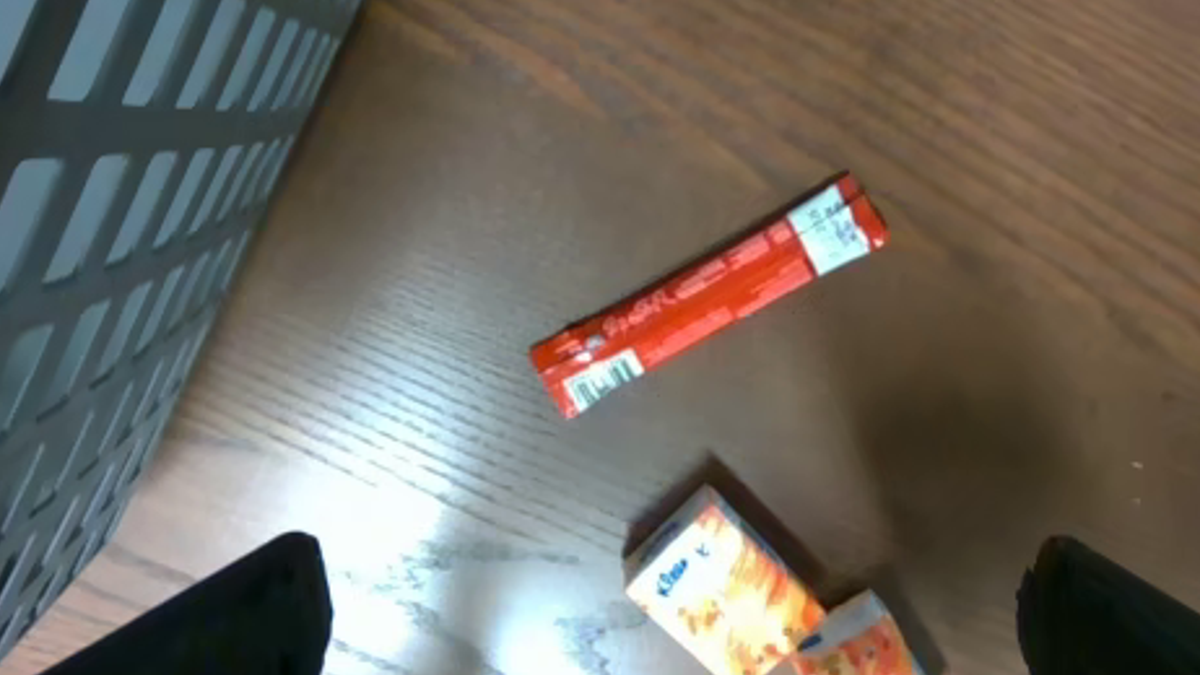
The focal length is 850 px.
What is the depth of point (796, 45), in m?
0.35
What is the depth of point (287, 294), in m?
0.35
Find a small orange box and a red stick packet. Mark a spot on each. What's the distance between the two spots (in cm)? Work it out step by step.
Small orange box: at (718, 590), depth ≈ 35.6 cm
Red stick packet: at (827, 232), depth ≈ 35.8 cm
Gap across the image ≈ 15.8 cm
Depth gap = 35.8 - 35.6 = 0.2 cm
Total distance = sqrt(gap across the image^2 + depth gap^2) = sqrt(15.8^2 + 0.2^2) = 15.8 cm
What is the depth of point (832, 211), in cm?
35.7
